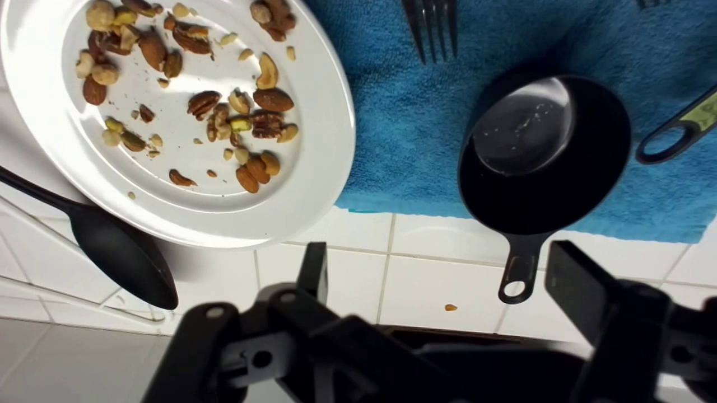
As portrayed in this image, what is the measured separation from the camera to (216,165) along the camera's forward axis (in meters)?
0.279

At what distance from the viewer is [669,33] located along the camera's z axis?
210 millimetres

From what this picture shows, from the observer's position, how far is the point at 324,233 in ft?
1.059

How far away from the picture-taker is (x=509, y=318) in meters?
0.366

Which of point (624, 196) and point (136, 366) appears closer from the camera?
point (624, 196)

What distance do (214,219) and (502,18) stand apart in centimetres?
22.9

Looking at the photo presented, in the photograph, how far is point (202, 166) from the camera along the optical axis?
281mm

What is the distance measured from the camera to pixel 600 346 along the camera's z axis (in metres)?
0.088

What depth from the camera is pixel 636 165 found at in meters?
0.258

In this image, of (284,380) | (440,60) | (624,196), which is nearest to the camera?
(284,380)

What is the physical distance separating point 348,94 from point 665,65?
17.1 cm

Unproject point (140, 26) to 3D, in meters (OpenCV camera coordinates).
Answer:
(-0.123, -0.099, 0.229)

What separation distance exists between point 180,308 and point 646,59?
41.4 centimetres

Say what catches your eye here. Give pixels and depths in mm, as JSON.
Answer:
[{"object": "blue towel", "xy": [391, 139], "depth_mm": 263}, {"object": "black spoon", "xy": [115, 245], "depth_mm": 315}]

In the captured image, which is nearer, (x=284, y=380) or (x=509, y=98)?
(x=284, y=380)

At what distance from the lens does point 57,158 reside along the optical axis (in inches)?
10.78

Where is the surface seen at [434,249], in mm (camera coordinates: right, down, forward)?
(58, 36, 324)

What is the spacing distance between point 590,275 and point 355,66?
0.165 metres
